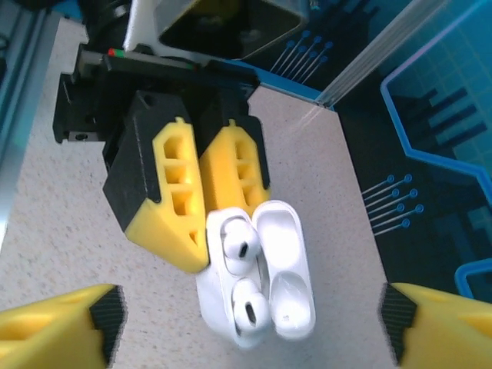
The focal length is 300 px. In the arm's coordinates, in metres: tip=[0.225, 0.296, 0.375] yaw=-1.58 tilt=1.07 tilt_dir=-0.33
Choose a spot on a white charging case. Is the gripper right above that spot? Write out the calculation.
White charging case: at (286, 284)
Where the gripper would land: (103, 345)
Gap right in the image ≈ 0.031 m
Gap up in the image ≈ 0.011 m
Image right, in the arm's axes = (cos(yaw), sin(yaw)) = (cos(-1.58), sin(-1.58)) = (-0.009, -1.000)
Image up, in the arm's axes = (-sin(yaw), cos(yaw)) = (1.000, -0.009)
Move = gap right × image right + gap up × image up = 0.031 × (-0.009, -1.000) + 0.011 × (1.000, -0.009) = (0.011, -0.031) m
New position = tip + move = (0.225, 0.296) + (0.011, -0.031) = (0.236, 0.265) m
Length of the move = √(0.011² + (-0.031)²) = 0.033 m
Lined up (within 0.02 m)? 0.033 ≥ 0.02, so no
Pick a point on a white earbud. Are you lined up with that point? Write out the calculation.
White earbud: at (250, 304)
Where the gripper would land: (103, 345)
Gap right in the image ≈ 0.017 m
Gap up in the image ≈ 0.003 m
Image right, in the arm's axes = (cos(yaw), sin(yaw)) = (cos(-1.58), sin(-1.58)) = (-0.009, -1.000)
Image up, in the arm's axes = (-sin(yaw), cos(yaw)) = (1.000, -0.009)
Move = gap right × image right + gap up × image up = 0.017 × (-0.009, -1.000) + 0.003 × (1.000, -0.009) = (0.003, -0.017) m
New position = tip + move = (0.225, 0.296) + (0.003, -0.017) = (0.228, 0.279) m
Length of the move = √(0.003² + (-0.017)²) = 0.017 m
Lined up (within 0.02 m)? 0.017 < 0.02, so yes
